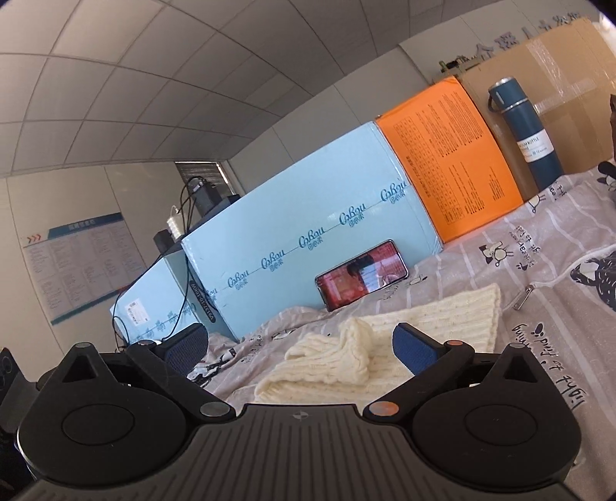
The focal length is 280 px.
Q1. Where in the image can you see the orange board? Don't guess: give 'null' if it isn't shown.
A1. [451, 162]

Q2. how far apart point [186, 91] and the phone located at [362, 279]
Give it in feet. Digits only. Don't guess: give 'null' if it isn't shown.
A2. 9

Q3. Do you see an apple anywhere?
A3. no

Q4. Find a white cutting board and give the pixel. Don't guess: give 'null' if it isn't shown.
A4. null

